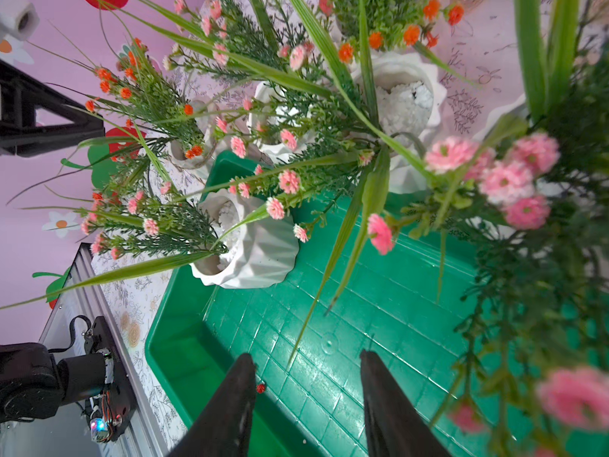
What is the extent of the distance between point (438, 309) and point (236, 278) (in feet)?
0.576

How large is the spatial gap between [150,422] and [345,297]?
355 mm

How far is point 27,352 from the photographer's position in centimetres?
35.2

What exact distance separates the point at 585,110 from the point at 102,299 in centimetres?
68.6

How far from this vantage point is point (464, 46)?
23.1 cm

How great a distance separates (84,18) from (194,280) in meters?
0.502

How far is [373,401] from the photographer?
8.0 cm

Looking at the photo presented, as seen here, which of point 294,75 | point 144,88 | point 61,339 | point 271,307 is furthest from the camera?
point 61,339

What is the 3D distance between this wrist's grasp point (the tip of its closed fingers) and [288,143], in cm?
9.6

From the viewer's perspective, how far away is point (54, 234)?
22.35 inches

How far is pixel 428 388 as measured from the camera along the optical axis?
20.4cm

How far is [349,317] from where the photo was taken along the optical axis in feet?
0.809

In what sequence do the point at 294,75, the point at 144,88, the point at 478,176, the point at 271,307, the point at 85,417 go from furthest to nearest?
the point at 85,417 > the point at 271,307 > the point at 144,88 > the point at 294,75 > the point at 478,176

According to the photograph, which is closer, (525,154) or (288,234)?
(525,154)

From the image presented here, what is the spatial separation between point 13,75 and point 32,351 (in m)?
0.343

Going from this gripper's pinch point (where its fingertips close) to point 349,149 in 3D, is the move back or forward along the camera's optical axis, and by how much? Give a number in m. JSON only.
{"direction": "forward", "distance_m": 0.050}

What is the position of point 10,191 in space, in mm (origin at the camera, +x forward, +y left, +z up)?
(487, 561, 65)

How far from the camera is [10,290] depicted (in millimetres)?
566

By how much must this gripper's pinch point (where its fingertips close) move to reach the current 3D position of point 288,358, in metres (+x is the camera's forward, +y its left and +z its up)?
(0.178, 0.018, -0.079)

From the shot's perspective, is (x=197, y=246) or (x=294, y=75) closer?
(x=294, y=75)

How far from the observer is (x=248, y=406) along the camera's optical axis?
0.290ft

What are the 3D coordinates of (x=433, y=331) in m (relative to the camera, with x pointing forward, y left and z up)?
(0.208, -0.104, -0.078)

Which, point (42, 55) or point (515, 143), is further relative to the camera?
point (42, 55)

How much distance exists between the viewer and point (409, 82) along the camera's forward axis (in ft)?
0.644

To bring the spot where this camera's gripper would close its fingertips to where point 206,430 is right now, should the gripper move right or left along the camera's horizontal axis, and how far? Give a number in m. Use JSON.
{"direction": "left", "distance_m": 0.025}

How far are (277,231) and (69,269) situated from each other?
2.167 feet

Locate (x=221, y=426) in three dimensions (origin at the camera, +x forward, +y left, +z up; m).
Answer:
(0.064, 0.021, -0.046)
